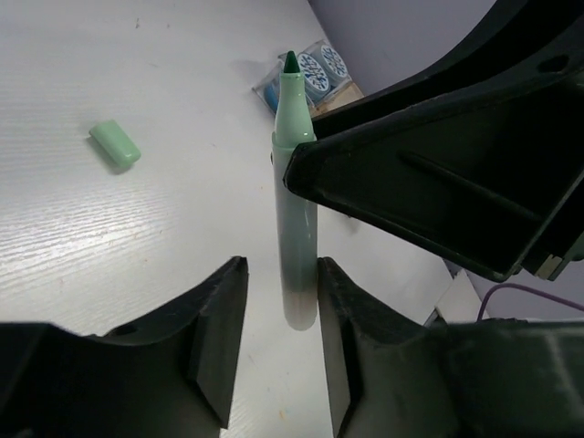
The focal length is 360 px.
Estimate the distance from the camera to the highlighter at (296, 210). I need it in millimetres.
115
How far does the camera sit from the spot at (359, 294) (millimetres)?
100
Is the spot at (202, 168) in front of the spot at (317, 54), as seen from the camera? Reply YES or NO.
YES
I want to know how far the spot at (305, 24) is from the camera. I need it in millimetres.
693
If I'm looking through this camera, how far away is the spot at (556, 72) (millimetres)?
94
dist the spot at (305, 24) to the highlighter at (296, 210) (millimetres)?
695
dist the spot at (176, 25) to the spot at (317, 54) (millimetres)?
197
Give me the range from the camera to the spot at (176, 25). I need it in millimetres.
436
